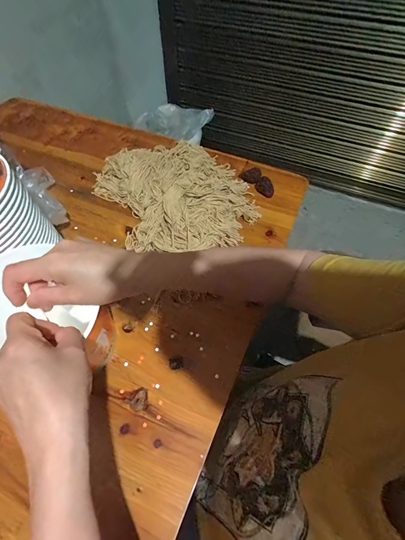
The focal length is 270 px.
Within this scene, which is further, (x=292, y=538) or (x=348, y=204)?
(x=348, y=204)

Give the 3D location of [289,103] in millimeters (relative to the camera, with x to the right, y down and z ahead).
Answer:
(379, -723, 1167)

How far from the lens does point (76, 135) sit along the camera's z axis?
2.224 ft

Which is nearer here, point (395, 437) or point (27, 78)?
point (395, 437)

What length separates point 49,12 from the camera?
1.049 m

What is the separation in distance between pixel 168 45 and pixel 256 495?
5.292ft

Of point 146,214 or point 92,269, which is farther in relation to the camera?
point 146,214

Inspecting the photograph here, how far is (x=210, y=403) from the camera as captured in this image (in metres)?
0.365

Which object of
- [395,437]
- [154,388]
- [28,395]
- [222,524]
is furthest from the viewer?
[154,388]

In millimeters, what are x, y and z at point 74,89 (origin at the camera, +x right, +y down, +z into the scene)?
(-627, -881, 1312)

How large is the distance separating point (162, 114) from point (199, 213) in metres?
0.953

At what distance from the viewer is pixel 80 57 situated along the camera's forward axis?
1188 mm

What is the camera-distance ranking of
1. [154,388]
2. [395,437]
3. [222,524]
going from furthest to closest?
[154,388] → [222,524] → [395,437]

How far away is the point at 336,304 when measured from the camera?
294mm

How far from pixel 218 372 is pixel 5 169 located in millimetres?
379

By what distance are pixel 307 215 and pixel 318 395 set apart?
1.364 m

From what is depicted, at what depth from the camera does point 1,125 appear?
2.263ft

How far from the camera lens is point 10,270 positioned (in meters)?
0.250

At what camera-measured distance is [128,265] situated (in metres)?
0.270

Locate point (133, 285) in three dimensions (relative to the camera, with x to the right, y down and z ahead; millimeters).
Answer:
(-70, 16, 274)

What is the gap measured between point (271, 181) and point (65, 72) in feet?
4.215

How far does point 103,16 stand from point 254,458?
4.800ft

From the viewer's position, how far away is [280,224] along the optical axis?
51.4cm
